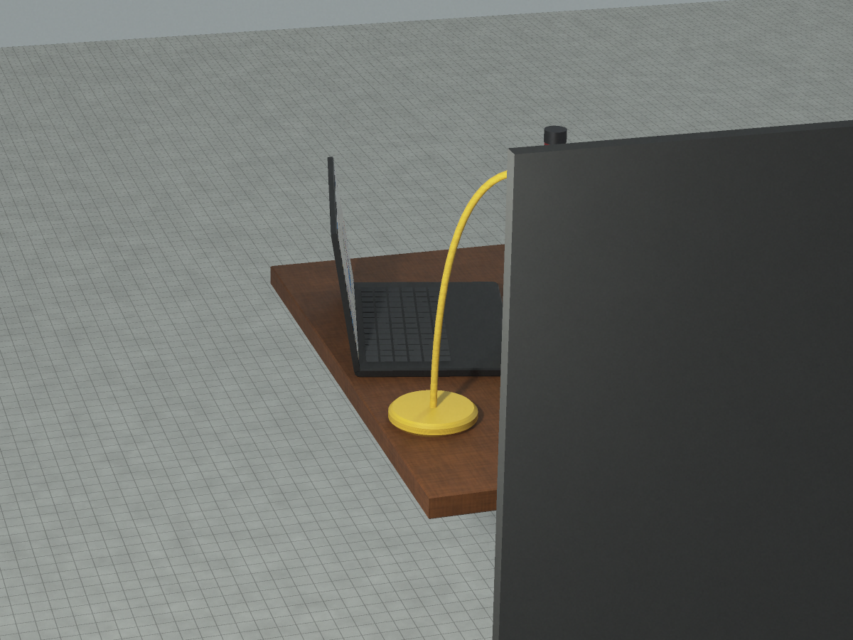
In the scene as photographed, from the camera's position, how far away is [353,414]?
4.66m

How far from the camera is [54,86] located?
6.78 m

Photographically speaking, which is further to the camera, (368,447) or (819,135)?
(368,447)

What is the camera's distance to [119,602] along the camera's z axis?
154.82 inches

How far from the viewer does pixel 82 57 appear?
706.4 cm

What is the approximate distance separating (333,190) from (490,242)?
2571mm

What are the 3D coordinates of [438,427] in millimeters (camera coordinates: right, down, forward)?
(15, 131, 2804)

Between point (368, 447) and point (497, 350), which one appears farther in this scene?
point (368, 447)

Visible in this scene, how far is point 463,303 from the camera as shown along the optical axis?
10.466 feet

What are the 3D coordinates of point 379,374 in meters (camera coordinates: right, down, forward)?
(-0.061, 0.071, 2.975)

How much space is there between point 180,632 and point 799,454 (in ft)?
5.43

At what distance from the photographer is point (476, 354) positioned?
302.3 centimetres

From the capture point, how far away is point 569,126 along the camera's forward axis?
6.49 meters

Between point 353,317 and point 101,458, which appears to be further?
point 101,458

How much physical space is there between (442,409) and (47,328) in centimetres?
237.1

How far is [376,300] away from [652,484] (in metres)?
0.87

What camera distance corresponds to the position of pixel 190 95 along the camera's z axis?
22.023 feet

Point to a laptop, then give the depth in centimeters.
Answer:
[408,318], 313.3 centimeters
